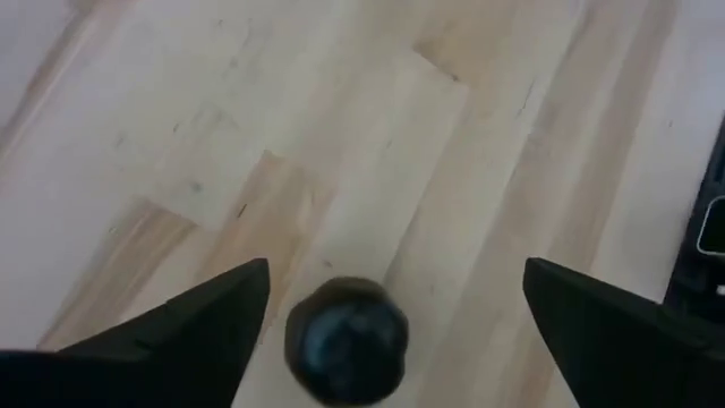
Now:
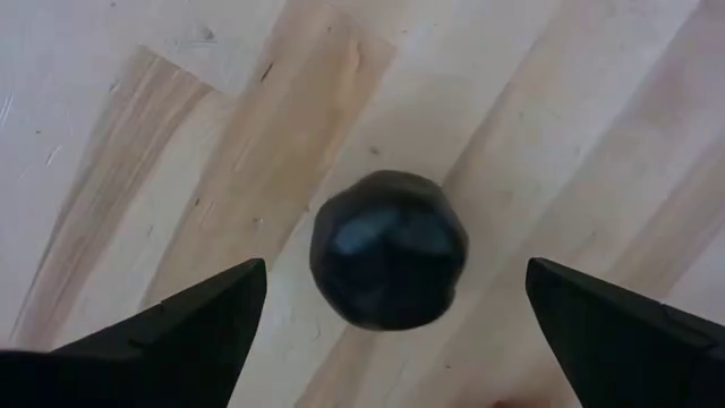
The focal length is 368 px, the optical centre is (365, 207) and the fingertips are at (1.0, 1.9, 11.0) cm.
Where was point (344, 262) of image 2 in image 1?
[316, 349]
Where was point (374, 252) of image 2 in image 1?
[340, 337]
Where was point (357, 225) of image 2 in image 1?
[324, 318]
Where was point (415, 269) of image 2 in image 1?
[372, 347]
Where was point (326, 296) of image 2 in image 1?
[302, 383]
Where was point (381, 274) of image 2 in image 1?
[345, 356]
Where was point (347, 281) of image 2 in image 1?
[319, 365]
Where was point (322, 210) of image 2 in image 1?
[292, 312]
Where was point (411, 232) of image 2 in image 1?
[367, 318]
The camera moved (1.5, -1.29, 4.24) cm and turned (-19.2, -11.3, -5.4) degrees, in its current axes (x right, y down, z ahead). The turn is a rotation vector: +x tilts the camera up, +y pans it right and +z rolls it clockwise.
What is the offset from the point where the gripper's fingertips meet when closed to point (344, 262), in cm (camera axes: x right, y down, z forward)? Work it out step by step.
Same point in image 1: (316, 349)
Lens distortion: small
Corrected for the turn = (316, 349) rotated by (19.2, 11.3, 5.4) degrees = (384, 217)
Parallax in y = 217 - 262 = -45 px
Pixels from centre = 217 - 207 = 10 px
Depth = (focal length × move down - pixels from centre × move ahead) / parallax = (368 × (-1.29) - 10 × 4.24) / (-45) = (-474.72 - 42.4) / (-45) = -517.12 / (-45) = 11.5 cm
Right of the camera = (x - centre x) × depth / focal length = (344 - 365) × 11.5 / 368 = -0.7 cm
Down from the camera = (y - centre y) × depth / focal length = (262 - 207) × 11.5 / 368 = 1.7 cm
From the fingertips = (right, down, depth) - fingertips = (-0.7, 1.7, 11.5) - (1.0, 1.9, 11.0) = (-1.7, -0.2, 0.5) cm
Between the fingers? maybe
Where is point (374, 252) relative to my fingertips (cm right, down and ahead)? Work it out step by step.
Same point in image 1: (340, 337)
Lens distortion: small
Corrected for the turn = (340, 337) rotated by (19.2, 11.3, 5.4) degrees = (407, 209)
Parallax in y = 209 - 252 = -43 px
Pixels from centre = 209 - 207 = 2 px
Depth = (focal length × move down - pixels from centre × move ahead) / parallax = (368 × (-1.29) - 2 × 4.24) / (-43) = (-474.72 - 8.48) / (-43) = -483.2 / (-43) = 11.2 cm
Right of the camera = (x - centre x) × depth / focal length = (374 - 365) × 11.2 / 368 = 0.3 cm
Down from the camera = (y - centre y) × depth / focal length = (252 - 207) × 11.2 / 368 = 1.4 cm
From the fingertips = (right, down, depth) - fingertips = (0.3, 1.4, 11.2) - (1.0, 1.9, 11.0) = (-0.7, -0.5, 0.2) cm
Between the fingers? yes
